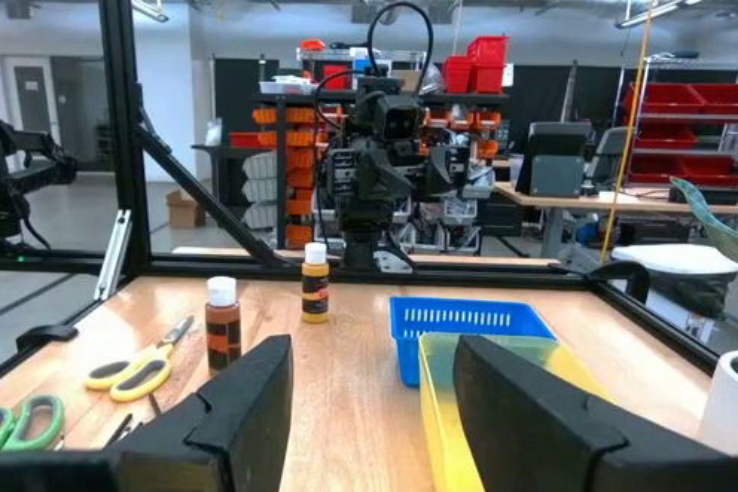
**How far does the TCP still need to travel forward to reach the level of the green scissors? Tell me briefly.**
About 20.5 cm, forward only.

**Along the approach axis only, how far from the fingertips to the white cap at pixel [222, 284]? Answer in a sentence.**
The white cap at pixel [222, 284] is 32.7 cm ahead.

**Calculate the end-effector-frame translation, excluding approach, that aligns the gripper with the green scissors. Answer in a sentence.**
Go 25.8 cm left and 19.8 cm down.

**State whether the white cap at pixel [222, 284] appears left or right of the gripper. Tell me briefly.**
The white cap at pixel [222, 284]? left.

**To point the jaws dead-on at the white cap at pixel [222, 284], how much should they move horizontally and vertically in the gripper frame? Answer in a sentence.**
In gripper coordinates, pointing the fingers straight at the white cap at pixel [222, 284] calls for a shift of 10.8 cm left and 11.7 cm down.

